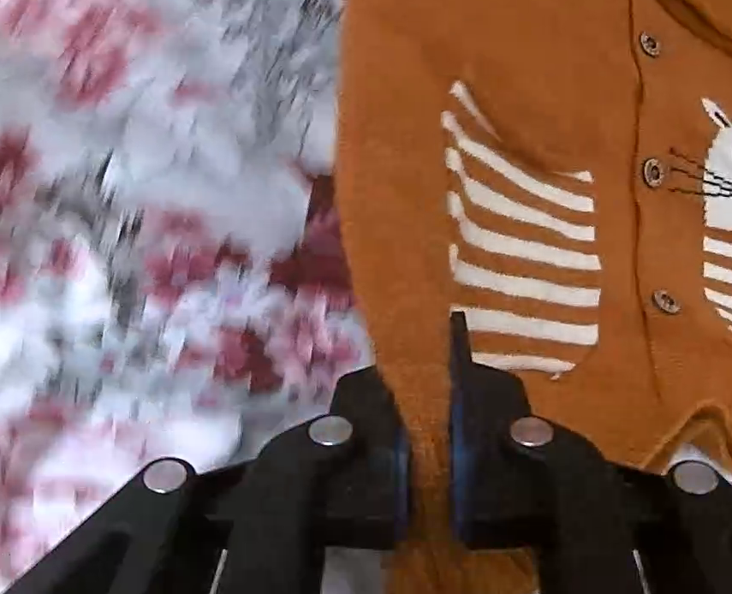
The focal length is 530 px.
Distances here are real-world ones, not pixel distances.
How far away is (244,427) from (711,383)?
6.50 inches

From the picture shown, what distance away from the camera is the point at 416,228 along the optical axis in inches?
4.74

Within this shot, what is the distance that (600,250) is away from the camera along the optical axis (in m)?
0.18

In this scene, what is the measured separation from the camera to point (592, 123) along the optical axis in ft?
0.60

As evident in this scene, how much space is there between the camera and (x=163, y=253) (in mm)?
139

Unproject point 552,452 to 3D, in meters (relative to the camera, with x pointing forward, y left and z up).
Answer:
(0.076, -0.028, -0.025)

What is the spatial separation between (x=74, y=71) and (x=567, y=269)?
0.539 feet

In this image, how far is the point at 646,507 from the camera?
69 millimetres

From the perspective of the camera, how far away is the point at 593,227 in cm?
17.7

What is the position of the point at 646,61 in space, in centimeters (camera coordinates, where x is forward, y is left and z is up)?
(19.6, -12.7, 10.4)

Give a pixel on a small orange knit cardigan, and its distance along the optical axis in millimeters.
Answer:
(521,49), 167 millimeters

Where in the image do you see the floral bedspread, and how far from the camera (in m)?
[8, 66], 0.110 m

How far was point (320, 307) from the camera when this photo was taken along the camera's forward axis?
0.16 m

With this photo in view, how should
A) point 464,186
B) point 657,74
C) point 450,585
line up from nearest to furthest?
point 450,585
point 464,186
point 657,74

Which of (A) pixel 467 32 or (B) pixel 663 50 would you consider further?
(B) pixel 663 50

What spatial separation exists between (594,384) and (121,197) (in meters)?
0.15

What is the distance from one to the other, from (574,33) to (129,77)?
0.17 meters

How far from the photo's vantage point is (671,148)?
0.641 feet

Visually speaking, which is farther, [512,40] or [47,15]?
[512,40]
